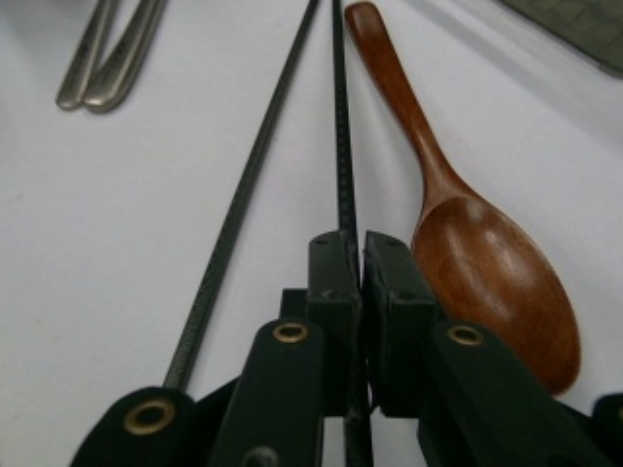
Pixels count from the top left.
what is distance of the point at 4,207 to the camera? around 170 mm
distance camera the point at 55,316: around 145 mm
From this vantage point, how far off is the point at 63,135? around 186 mm
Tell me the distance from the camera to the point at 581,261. around 136 mm
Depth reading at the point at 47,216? around 166 mm
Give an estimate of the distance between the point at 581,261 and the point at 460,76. around 92 mm
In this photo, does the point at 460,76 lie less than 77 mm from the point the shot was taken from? no
